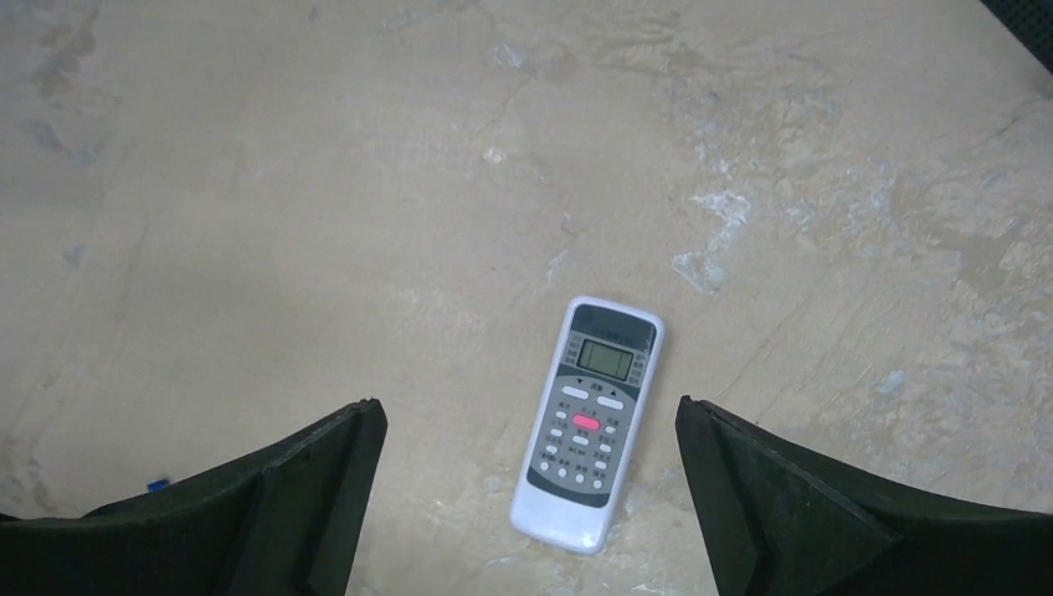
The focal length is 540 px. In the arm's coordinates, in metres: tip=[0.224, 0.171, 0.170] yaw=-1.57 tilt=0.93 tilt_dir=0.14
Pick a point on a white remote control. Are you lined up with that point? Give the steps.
White remote control: pixel (605, 360)
Where the gripper would land if it went straight down: (583, 382)
Offset right in the image ~ 0.012 m
Offset up in the image ~ 0.012 m
Image right, in the arm's axes = (cos(yaw), sin(yaw)) = (cos(-1.57), sin(-1.57)) = (0.001, -1.000)
Image up, in the arm's axes = (-sin(yaw), cos(yaw)) = (1.000, 0.001)
Move = offset right * image right + offset up * image up = 0.012 * (0.001, -1.000) + 0.012 * (1.000, 0.001) = (0.012, -0.012) m
Target = tip + move = (0.224, 0.171) + (0.012, -0.012) = (0.236, 0.159) m
Length of the move = sqrt(0.012**2 + (-0.012)**2) = 0.017 m
Lined up (within 0.02 m)? 0.017 < 0.02, so yes
